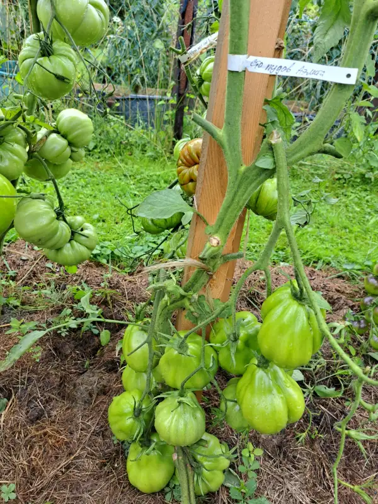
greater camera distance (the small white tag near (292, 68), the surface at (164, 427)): the surface at (164, 427)
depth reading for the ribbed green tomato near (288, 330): 23.4 inches
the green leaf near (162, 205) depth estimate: 26.6 inches
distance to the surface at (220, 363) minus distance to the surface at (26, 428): -8.4 inches
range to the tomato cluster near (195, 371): 26.1 inches
